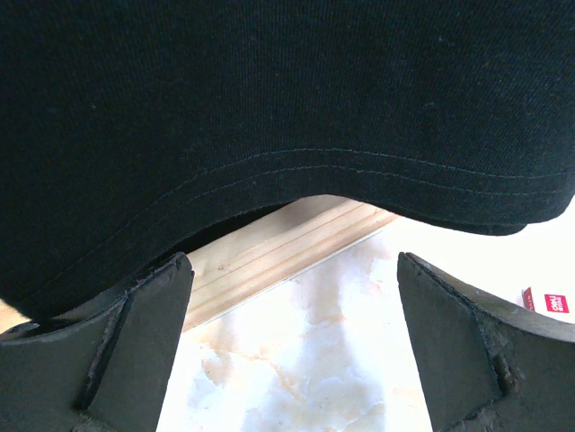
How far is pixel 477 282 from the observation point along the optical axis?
21.4cm

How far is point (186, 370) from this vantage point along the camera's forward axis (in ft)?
0.673

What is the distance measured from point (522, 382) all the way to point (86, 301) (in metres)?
0.101

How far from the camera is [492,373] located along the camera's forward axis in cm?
7.6

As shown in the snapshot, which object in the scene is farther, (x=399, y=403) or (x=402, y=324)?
(x=402, y=324)

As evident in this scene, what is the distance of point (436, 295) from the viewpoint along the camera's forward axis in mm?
106

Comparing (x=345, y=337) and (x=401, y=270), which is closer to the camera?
(x=401, y=270)

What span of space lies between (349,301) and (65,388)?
0.557 ft

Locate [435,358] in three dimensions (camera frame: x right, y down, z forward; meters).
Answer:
(0.044, 0.044, 0.108)

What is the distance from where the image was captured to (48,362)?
2.52 inches

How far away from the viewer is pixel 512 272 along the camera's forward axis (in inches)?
8.42

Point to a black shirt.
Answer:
[269,99]

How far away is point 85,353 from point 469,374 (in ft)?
0.295

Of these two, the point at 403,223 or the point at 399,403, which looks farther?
the point at 403,223

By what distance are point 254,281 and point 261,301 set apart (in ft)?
0.068

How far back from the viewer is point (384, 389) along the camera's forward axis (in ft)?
0.611

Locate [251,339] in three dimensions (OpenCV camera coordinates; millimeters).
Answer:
(-25, 74, 211)

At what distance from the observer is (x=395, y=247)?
0.769 ft
